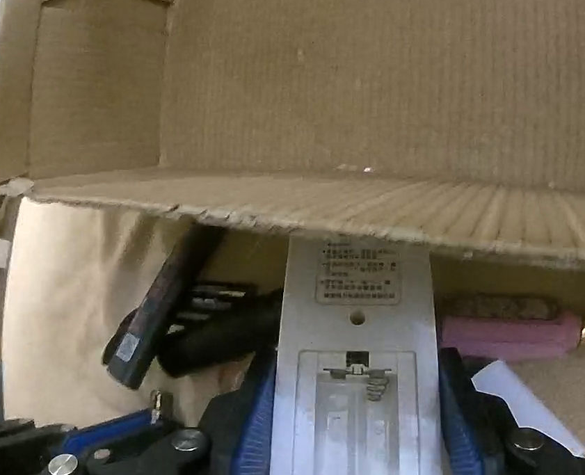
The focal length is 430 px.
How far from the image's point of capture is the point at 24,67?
16.4 cm

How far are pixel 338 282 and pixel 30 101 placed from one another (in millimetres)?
168

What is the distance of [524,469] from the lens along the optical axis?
0.061 metres

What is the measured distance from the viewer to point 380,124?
0.577ft

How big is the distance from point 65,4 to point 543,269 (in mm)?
249

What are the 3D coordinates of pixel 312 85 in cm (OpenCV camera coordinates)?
(0.8, -7.1, 19.2)

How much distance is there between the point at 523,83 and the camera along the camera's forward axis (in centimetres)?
14.4

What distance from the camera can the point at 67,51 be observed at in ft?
0.599

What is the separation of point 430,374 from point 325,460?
3.5 centimetres

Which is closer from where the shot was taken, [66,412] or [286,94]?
[286,94]

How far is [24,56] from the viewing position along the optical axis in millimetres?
163

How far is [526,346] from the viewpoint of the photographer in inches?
4.91

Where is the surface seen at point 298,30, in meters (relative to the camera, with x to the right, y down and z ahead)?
(0.000, -0.101, 0.193)

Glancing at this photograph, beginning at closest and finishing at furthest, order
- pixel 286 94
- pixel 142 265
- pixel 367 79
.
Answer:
1. pixel 367 79
2. pixel 286 94
3. pixel 142 265

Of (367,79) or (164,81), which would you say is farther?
(164,81)

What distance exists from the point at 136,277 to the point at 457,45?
19.5 cm

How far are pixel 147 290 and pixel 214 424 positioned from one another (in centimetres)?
14.7

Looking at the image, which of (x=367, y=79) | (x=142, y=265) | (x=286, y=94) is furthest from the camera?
(x=142, y=265)

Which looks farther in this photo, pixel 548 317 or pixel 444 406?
pixel 548 317

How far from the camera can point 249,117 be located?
0.692 feet

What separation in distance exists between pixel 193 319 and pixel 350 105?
120 mm

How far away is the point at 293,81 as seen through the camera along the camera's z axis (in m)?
0.197

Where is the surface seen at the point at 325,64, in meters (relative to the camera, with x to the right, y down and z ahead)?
(0.013, -0.080, 0.188)
